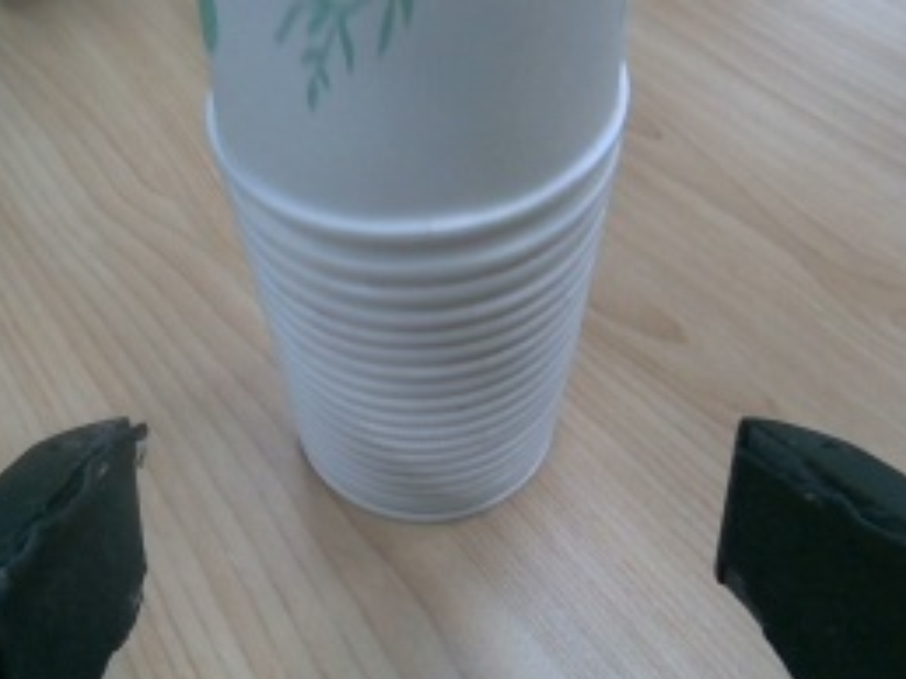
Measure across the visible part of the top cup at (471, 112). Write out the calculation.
Physical span ≈ 6.2 cm
Endpoints: (215, 112), (610, 112)
Span in pixels = 610 - 215 = 395 px
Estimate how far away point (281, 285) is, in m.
0.139
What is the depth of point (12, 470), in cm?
8.2
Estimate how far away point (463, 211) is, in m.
0.115
